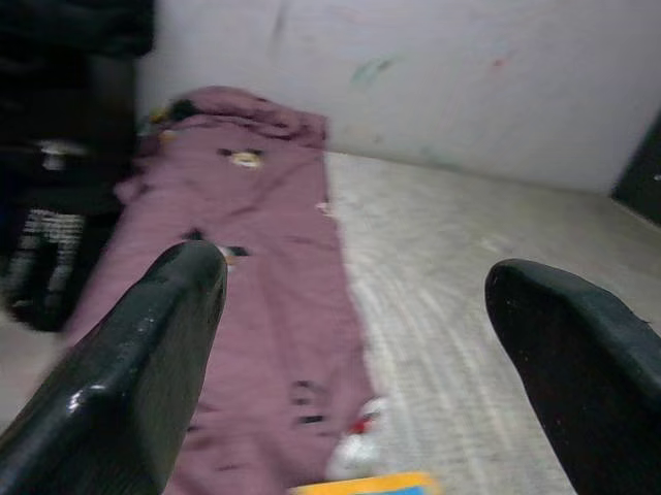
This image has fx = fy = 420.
Weighing point x=138, y=193 against point x=536, y=370 for camera distance, the nearer is point x=536, y=370.
Weighing point x=179, y=167 against point x=352, y=479 for camera distance, the nearer is point x=352, y=479.
Weighing point x=90, y=73 against point x=510, y=415 for camera distance, the nearer is point x=510, y=415.
The camera sees point x=523, y=361 at a depth of 89 millimeters.
Taking depth into account, point x=523, y=361 and point x=510, y=415 are 615 millimeters apart.
